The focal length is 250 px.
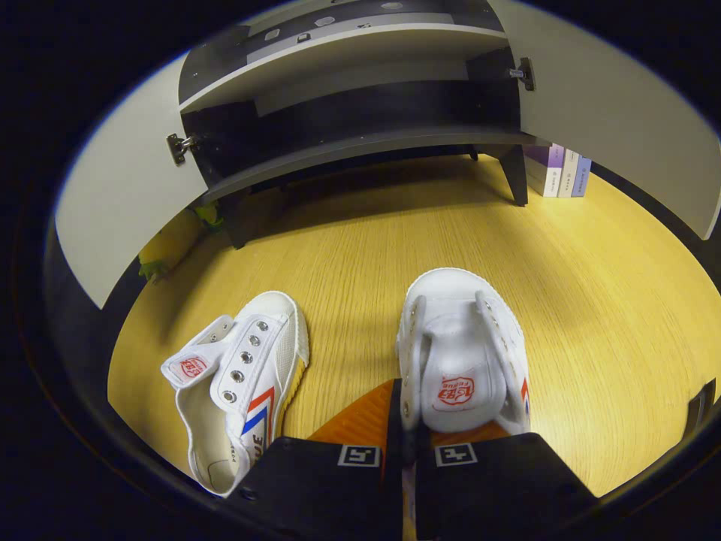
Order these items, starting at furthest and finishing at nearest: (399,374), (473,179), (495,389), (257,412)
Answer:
(473,179) > (399,374) > (257,412) > (495,389)

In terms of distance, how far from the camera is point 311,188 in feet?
1.78

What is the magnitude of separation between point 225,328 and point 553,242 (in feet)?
1.22

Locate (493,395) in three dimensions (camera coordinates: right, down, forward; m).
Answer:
(0.061, 0.069, 0.088)

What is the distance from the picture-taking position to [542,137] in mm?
171

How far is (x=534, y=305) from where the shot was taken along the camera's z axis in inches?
6.97

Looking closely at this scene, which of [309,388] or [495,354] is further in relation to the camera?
[309,388]

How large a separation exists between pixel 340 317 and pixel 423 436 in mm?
165

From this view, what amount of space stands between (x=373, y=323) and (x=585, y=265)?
25.2 centimetres

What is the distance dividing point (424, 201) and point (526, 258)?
0.647ft

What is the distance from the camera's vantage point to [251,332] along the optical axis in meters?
0.17

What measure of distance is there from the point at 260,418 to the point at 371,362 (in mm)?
106

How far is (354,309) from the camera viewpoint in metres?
0.24

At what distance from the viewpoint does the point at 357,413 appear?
100mm

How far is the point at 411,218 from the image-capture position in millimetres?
334

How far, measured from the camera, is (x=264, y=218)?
1.579 ft

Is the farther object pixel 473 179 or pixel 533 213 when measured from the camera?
pixel 473 179

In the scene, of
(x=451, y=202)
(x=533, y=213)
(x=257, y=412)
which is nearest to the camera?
(x=257, y=412)

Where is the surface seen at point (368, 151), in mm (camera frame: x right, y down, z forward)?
(3, -162, 257)

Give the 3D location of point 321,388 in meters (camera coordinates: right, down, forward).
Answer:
(-0.038, 0.113, 0.182)

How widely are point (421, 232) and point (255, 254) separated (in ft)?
0.87

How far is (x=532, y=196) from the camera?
0.31 meters
